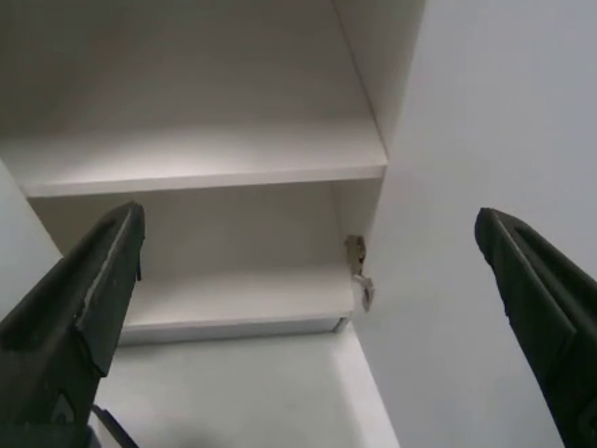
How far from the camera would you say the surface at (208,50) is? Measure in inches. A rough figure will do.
23
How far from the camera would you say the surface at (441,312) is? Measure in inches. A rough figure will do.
15
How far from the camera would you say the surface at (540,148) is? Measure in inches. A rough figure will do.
9
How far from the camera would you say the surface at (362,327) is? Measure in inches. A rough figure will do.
25
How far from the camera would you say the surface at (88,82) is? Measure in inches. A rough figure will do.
21
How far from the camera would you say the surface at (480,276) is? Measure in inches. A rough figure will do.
12
